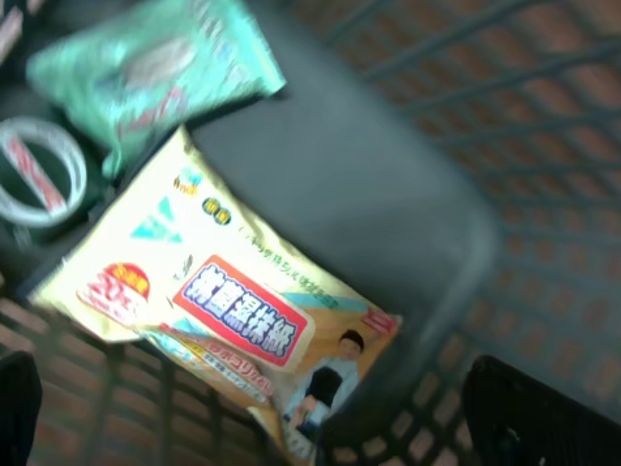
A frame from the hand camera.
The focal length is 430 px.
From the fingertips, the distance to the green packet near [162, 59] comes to 20.3cm.
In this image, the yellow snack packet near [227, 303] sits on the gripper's left.
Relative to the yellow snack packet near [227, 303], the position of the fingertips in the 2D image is lower.
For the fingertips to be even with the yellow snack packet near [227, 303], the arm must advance 14.7cm.
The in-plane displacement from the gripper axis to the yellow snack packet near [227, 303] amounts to 1.7cm to the left and 8.4cm down.
